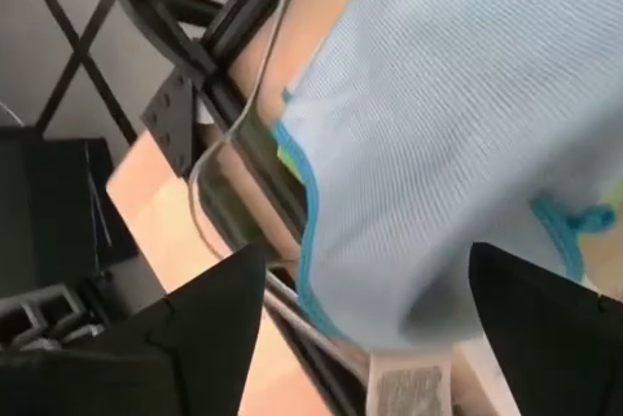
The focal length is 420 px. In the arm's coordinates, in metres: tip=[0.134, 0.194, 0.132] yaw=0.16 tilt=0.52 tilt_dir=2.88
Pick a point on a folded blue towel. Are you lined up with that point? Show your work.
Folded blue towel: at (457, 123)
Spot straight below the gripper: (415, 231)
Error right in the image ~ 0.011 m
Error up in the image ~ 0.037 m
Image right, in the arm's axes = (cos(yaw), sin(yaw)) = (cos(0.16), sin(0.16)) = (0.987, 0.159)
Image up, in the arm's axes = (-sin(yaw), cos(yaw)) = (-0.159, 0.987)
Move = error right * image right + error up * image up = 0.011 * (0.987, 0.159) + 0.037 * (-0.159, 0.987) = (0.005, 0.038) m
Goal = tip + move = (0.134, 0.194) + (0.005, 0.038) = (0.139, 0.232) m
Length of the move = sqrt(0.005**2 + 0.038**2) = 0.038 m
Lined up (within 0.02 m)? 0.038 >= 0.02, so no
